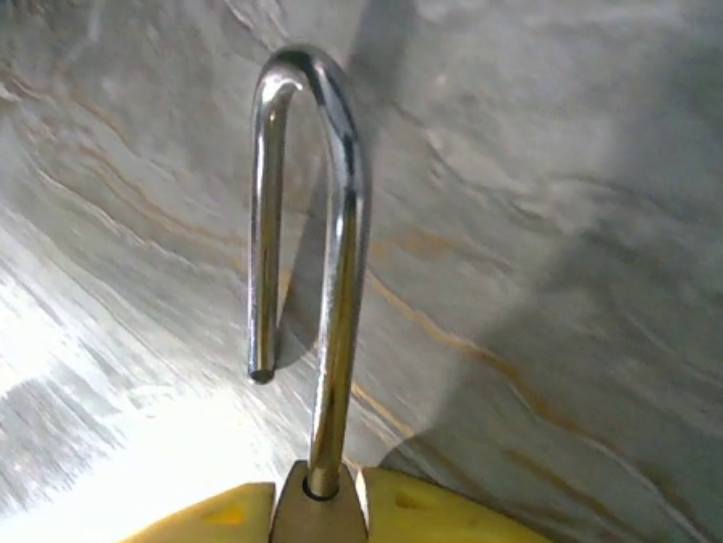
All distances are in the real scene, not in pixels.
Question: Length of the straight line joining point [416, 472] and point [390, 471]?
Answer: 4 mm

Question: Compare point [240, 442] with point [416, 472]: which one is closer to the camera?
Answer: point [416, 472]

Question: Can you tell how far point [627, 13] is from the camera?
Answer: 55 mm

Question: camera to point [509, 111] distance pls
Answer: 63 mm

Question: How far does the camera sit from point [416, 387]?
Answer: 82 mm

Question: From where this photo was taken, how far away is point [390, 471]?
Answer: 89 mm

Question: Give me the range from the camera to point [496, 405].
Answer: 76 mm

